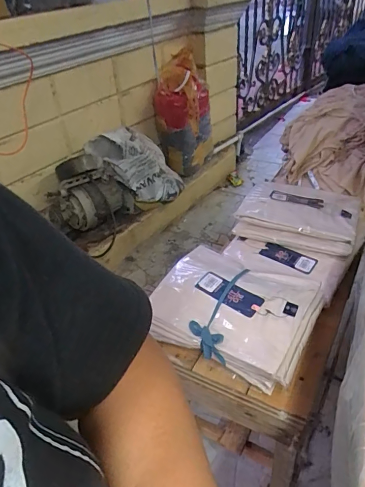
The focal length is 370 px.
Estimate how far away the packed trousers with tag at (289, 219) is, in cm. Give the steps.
Edges: (239, 205), (357, 229)
Real size ≈ 28.0 cm
Size in the image = sqrt((357 - 239)^2 + (229 - 205)^2) = 120 px
Depth = focal length * real size / size in the image = 370 * 28.0 / 120 = 86.3 cm
